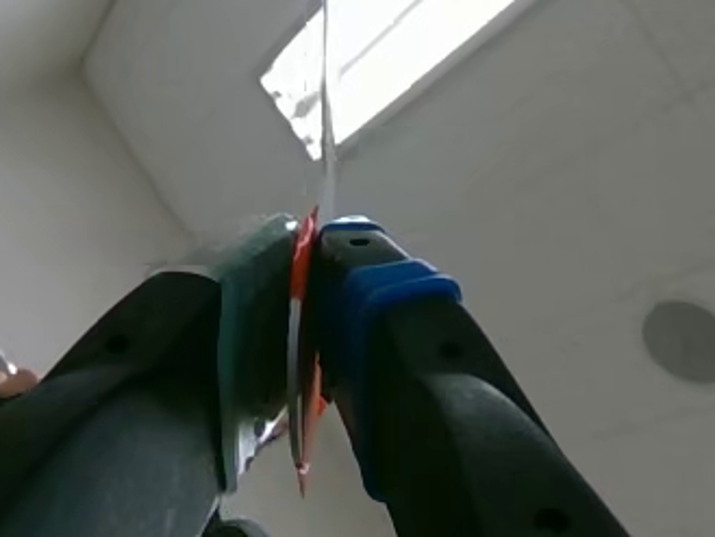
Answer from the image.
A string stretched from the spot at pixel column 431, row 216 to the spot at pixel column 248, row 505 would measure 103 centimetres.
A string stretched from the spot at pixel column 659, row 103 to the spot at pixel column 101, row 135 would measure 169 centimetres.
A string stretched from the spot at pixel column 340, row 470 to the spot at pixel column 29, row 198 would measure 118 centimetres.
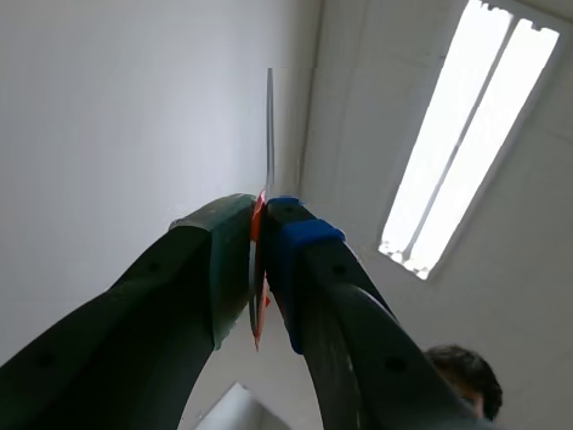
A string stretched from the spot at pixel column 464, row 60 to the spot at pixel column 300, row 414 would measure 181 centimetres.
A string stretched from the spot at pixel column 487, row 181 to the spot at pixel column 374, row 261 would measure 75 centimetres.
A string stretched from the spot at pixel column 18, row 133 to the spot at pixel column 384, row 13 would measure 103 centimetres.
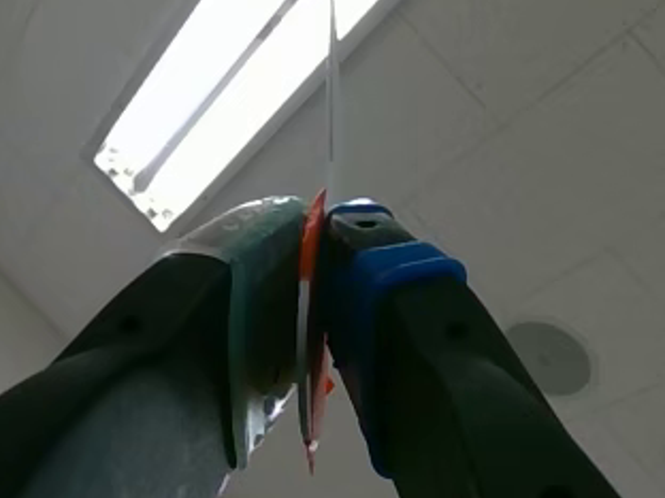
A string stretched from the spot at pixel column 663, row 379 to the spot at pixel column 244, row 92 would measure 98 centimetres.
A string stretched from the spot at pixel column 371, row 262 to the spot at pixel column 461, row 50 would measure 134 centimetres.
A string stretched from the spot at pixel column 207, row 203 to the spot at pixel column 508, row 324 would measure 71 centimetres.
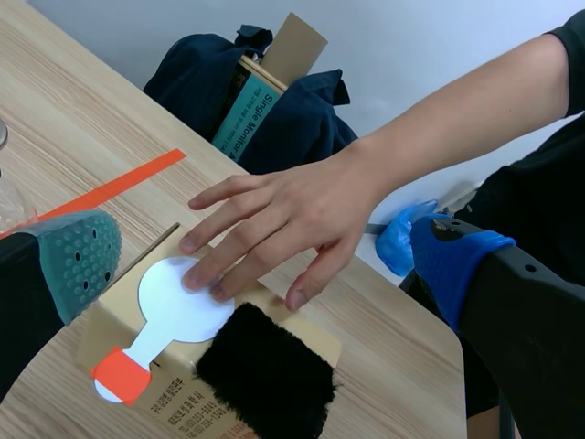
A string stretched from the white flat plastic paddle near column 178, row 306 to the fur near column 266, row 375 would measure 8 centimetres.
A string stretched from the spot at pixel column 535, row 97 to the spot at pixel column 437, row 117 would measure 10 centimetres.
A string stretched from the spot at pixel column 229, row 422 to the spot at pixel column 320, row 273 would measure 12 centimetres.
